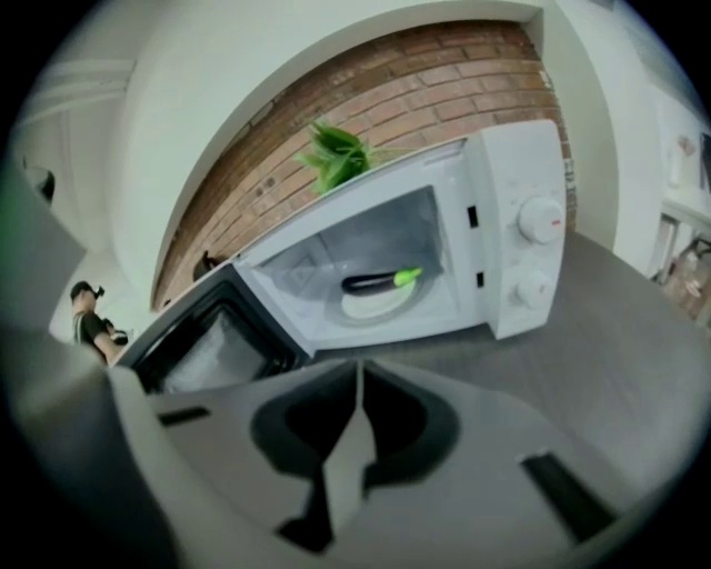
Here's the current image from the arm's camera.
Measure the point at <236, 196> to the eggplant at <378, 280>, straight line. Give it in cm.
71.6 centimeters.

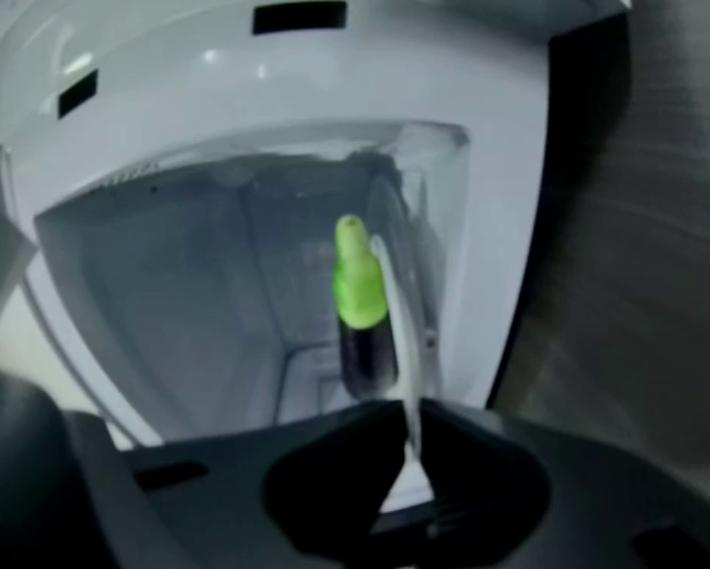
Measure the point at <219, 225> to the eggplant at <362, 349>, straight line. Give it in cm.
22.7 centimeters.

